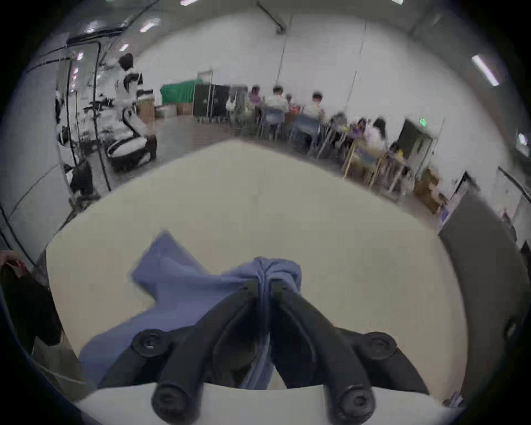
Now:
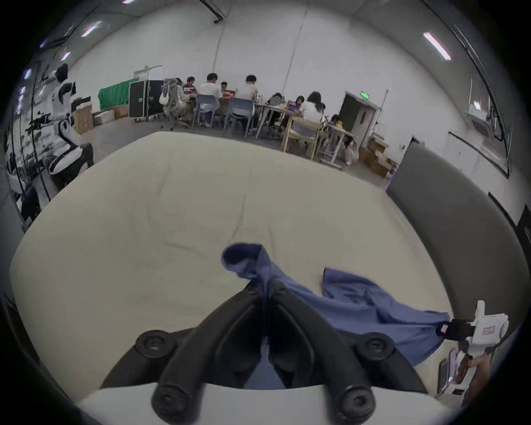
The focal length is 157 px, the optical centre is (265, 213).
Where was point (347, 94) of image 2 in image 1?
[406, 119]
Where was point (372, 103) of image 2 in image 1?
[430, 132]
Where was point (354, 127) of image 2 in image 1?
[411, 155]
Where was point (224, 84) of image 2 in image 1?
[289, 97]
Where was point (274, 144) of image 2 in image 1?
[334, 166]
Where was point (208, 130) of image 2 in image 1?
[271, 142]
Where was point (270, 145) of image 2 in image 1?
[330, 167]
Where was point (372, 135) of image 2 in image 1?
[428, 166]
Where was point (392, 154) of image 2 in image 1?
[444, 188]
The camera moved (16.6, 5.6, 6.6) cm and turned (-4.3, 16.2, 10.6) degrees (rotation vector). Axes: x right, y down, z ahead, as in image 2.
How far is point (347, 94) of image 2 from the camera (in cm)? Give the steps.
In image 1: (406, 119)
Lens distortion: too large to triangulate
Depth ≈ 405.1 cm
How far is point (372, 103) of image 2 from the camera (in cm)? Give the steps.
In image 1: (430, 132)
Lens distortion: too large to triangulate
Depth ≈ 394.5 cm
